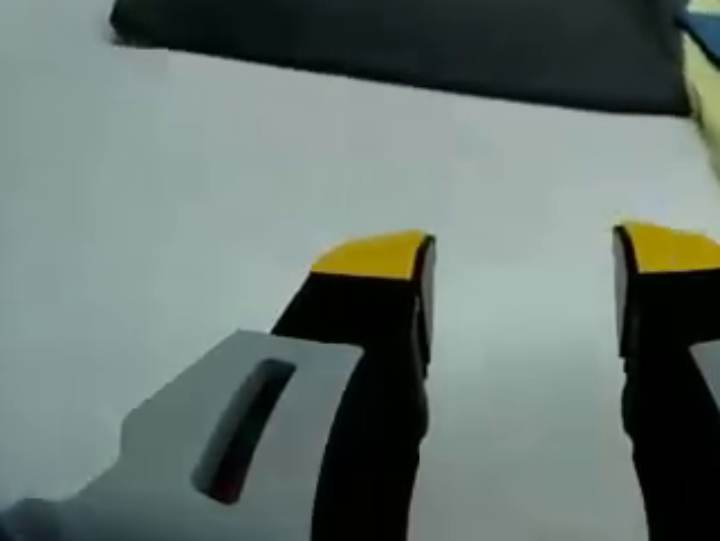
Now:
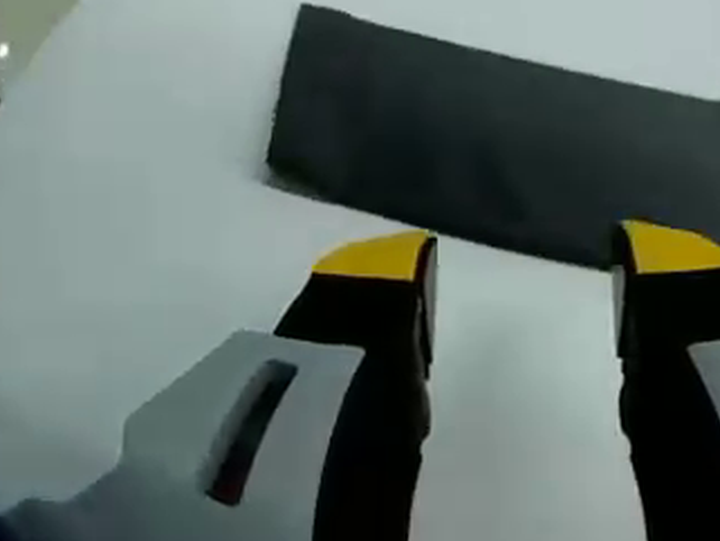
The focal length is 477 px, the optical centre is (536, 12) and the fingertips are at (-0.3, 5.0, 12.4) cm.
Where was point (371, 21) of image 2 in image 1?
out of view
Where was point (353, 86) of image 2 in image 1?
out of view
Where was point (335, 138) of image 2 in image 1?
[171, 10]
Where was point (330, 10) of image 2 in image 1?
out of view
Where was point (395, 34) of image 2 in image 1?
out of view
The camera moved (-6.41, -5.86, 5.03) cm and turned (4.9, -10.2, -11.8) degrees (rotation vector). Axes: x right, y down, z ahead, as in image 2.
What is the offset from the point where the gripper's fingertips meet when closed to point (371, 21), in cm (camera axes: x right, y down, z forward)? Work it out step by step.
Match in image 1: out of view, so can't triangulate
Estimated depth ≈ 20.5 cm
Right of the camera ≈ -7.4 cm
Down from the camera ≈ 0.4 cm
Offset = (right, down, depth) − fingertips = (-7.4, 0.4, 20.5) − (-0.3, 5.0, 12.4) = (-7.1, -4.6, 8.1) cm
If I closed now, would that point be between the fingertips? no
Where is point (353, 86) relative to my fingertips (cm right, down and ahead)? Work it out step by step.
Match in image 1: out of view, so can't triangulate
Estimated depth ≈ 17.2 cm
Right of the camera ≈ -7.0 cm
Down from the camera ≈ 2.8 cm
Offset = (right, down, depth) − fingertips = (-7.0, 2.8, 17.2) − (-0.3, 5.0, 12.4) = (-6.7, -2.2, 4.8) cm
If I closed now, would that point be between the fingertips? no
